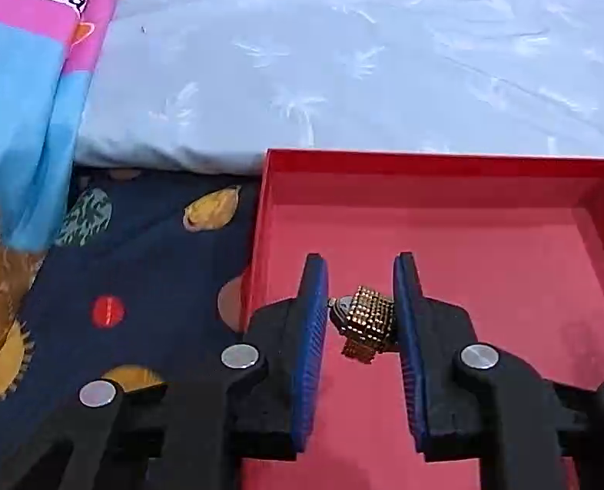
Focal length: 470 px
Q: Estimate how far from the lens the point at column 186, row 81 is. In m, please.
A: Relative to the camera, the point at column 186, row 81 sits at a depth of 0.325 m.
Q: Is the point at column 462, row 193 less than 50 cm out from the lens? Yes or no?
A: Yes
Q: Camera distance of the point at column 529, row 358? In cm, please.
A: Seen from the camera, the point at column 529, row 358 lies at a depth of 24.4 cm.
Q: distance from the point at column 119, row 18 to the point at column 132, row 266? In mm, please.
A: A string stretched from the point at column 119, row 18 to the point at column 132, row 266 would measure 241 mm.
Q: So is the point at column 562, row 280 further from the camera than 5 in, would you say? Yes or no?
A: Yes
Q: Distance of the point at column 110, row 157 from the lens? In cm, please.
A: The distance from the camera to the point at column 110, row 157 is 30.2 cm.
